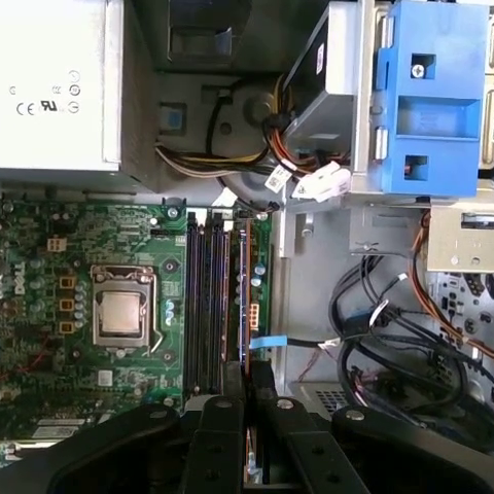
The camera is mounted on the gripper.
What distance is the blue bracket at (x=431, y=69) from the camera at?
17.6 cm.
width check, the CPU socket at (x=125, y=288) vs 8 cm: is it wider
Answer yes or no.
No.
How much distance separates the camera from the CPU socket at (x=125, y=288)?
32.8 cm.
